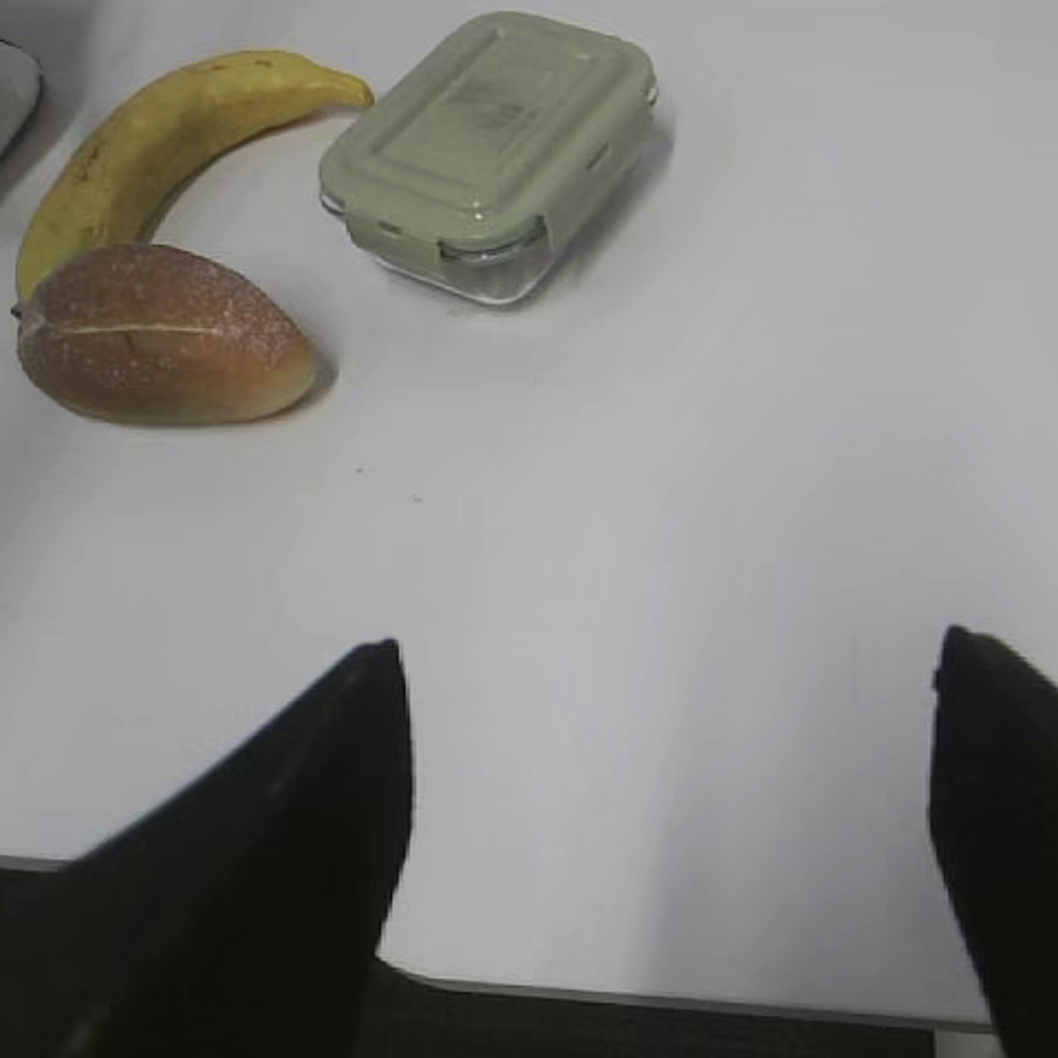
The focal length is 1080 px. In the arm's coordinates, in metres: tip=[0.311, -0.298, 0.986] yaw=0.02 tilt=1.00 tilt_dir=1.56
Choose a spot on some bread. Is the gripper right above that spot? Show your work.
Bread: at (166, 331)
Where the gripper would land: (628, 1005)
Gap right in the picture ~ -0.169 m
Gap up in the picture ~ 0.222 m
Picture right, in the arm's axes = (cos(yaw), sin(yaw)) = (cos(0.02), sin(0.02)) = (1.000, 0.020)
Picture up, in the arm's axes = (-sin(yaw), cos(yaw)) = (-0.020, 1.000)
Move = gap right * picture right + gap up * picture up = -0.169 * (1.000, 0.020) + 0.222 * (-0.020, 1.000) = (-0.173, 0.219) m
New position = tip + move = (0.311, -0.298) + (-0.173, 0.219) = (0.138, -0.079) m
Distance to move = sqrt((-0.173)**2 + 0.219**2) = 0.279 m
Lined up (within 0.02 m)? 0.279 >= 0.02, so no
